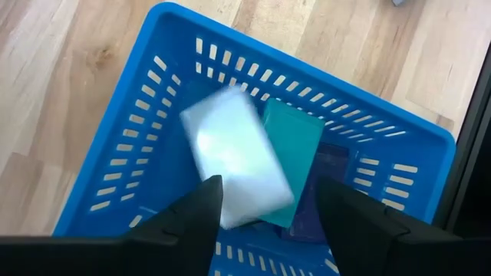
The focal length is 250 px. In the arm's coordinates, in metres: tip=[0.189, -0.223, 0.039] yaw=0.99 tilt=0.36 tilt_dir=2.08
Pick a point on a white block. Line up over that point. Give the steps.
White block: pixel (233, 165)
Where the gripper would land: (265, 179)
Error right in the image ≈ -0.015 m
Error up in the image ≈ 0.007 m
Image right, in the arm's axes = (cos(yaw), sin(yaw)) = (cos(0.99), sin(0.99)) = (0.549, 0.836)
Image up, in the arm's axes = (-sin(yaw), cos(yaw)) = (-0.836, 0.549)
Move = error right · image right + error up · image up = -0.015 · (0.549, 0.836) + 0.007 · (-0.836, 0.549) = (-0.014, -0.009) m
Target = tip + move = (0.189, -0.223) + (-0.014, -0.009) = (0.175, -0.232) m
Distance to move = √((-0.014)² + (-0.009)²) = 0.017 m
Lined up already (within 0.02 m)? 0.017 < 0.02, so yes
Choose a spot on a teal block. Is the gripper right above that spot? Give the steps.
Teal block: pixel (295, 149)
Where the gripper would land: (265, 179)
Error right in the image ≈ 0.019 m
Error up in the image ≈ 0.013 m
Image right, in the arm's axes = (cos(yaw), sin(yaw)) = (cos(0.99), sin(0.99)) = (0.549, 0.836)
Image up, in the arm's axes = (-sin(yaw), cos(yaw)) = (-0.836, 0.549)
Move = error right · image right + error up · image up = 0.019 · (0.549, 0.836) + 0.013 · (-0.836, 0.549) = (0.000, 0.023) m
Target = tip + move = (0.189, -0.223) + (0.000, 0.023) = (0.189, -0.200) m
Distance to move = √(0.000² + 0.023²) = 0.023 m
Lined up (within 0.02 m)? 0.023 ≥ 0.02, so no
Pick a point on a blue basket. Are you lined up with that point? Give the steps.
Blue basket: pixel (115, 146)
Where the gripper would land: (265, 179)
Error right in the image ≈ -0.066 m
Error up in the image ≈ 0.017 m
Image right, in the arm's axes = (cos(yaw), sin(yaw)) = (cos(0.99), sin(0.99)) = (0.549, 0.836)
Image up, in the arm's axes = (-sin(yaw), cos(yaw)) = (-0.836, 0.549)
Move = error right · image right + error up · image up = -0.066 · (0.549, 0.836) + 0.017 · (-0.836, 0.549) = (-0.050, -0.046) m
Target = tip + move = (0.189, -0.223) + (-0.050, -0.046) = (0.139, -0.269) m
Distance to move = √((-0.050)² + (-0.046)²) = 0.068 m
Lined up (within 0.02 m)? 0.068 ≥ 0.02, so no
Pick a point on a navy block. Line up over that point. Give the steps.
Navy block: pixel (309, 213)
Where the gripper would land: (265, 179)
Error right in the image ≈ 0.034 m
Error up in the image ≈ -0.026 m
Image right, in the arm's axes = (cos(yaw), sin(yaw)) = (cos(0.99), sin(0.99)) = (0.549, 0.836)
Image up, in the arm's axes = (-sin(yaw), cos(yaw)) = (-0.836, 0.549)
Move = error right · image right + error up · image up = 0.034 · (0.549, 0.836) + (-0.026) · (-0.836, 0.549) = (0.040, 0.014) m
Target = tip + move = (0.189, -0.223) + (0.040, 0.014) = (0.229, -0.209) m
Distance to move = √(0.040² + 0.014²) = 0.042 m
Lined up already (within 0.02 m)? 0.042 ≥ 0.02, so no
